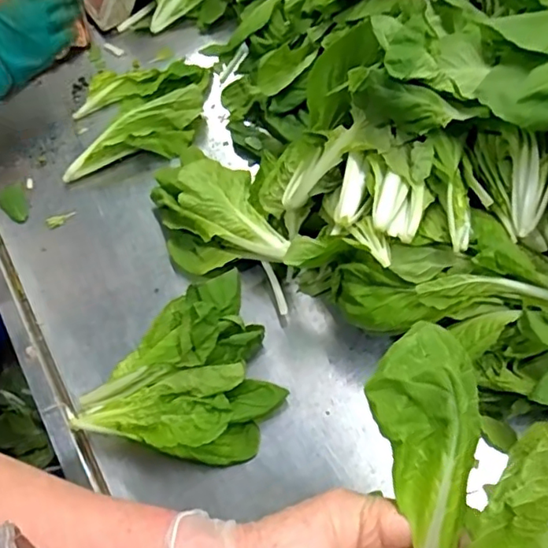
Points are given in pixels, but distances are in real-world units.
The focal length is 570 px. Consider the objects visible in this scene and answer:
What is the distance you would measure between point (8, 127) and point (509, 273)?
0.669 m

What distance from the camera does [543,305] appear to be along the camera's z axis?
16.92 inches

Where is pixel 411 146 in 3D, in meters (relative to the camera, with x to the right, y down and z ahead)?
(0.108, -0.100, 0.445)

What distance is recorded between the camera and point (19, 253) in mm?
666

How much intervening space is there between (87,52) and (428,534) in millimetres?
766

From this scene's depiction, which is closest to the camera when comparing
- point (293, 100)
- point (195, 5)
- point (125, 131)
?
point (293, 100)

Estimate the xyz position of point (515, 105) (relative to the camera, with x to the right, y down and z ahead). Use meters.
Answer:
(0.162, -0.113, 0.381)

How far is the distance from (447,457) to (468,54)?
303mm

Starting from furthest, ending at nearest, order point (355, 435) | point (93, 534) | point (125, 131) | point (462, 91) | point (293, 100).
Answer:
point (125, 131) > point (293, 100) > point (355, 435) > point (462, 91) > point (93, 534)

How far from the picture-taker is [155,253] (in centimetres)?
63.0

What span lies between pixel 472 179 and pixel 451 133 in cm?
4.1

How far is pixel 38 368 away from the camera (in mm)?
567

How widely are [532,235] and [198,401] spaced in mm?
315

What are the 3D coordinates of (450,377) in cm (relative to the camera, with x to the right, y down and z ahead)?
(9.3, 5.5, 29.9)

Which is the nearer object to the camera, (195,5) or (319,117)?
(319,117)

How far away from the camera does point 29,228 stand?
27.06 inches

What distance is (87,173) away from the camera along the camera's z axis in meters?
0.706

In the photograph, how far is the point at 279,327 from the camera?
0.583 meters

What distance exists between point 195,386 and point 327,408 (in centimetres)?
12.4

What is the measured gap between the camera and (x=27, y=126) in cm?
77.0

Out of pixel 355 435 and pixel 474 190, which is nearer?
pixel 474 190

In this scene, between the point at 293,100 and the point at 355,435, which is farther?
the point at 293,100

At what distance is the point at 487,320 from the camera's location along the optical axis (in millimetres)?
451
